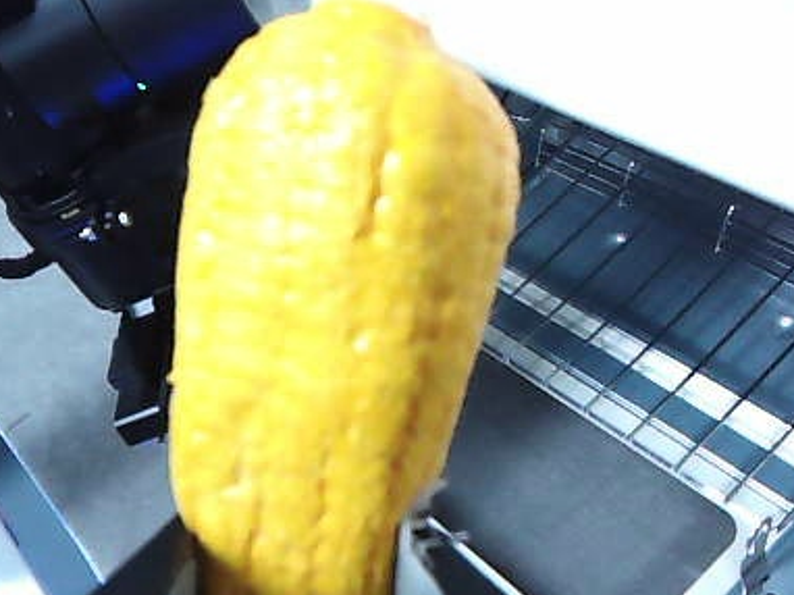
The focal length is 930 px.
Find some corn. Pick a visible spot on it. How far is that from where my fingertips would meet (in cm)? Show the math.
Where the fingertips would meet: pixel (300, 540), depth ≈ 13.4 cm
Corn: pixel (356, 184), depth ≈ 10.2 cm
Forward = object depth − fingertip depth = 10.2 − 13.4 = -3.2 cm
Right of the fingertips ≈ 0.6 cm
Down from the fingertips ≈ -4.5 cm
Total distance = √(forward² + right² + down²) = √((-3.2)² + 0.6² + (-4.5)²) = 5.6 cm
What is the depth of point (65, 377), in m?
0.630
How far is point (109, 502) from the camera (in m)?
0.558
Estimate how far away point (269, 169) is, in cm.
10.5
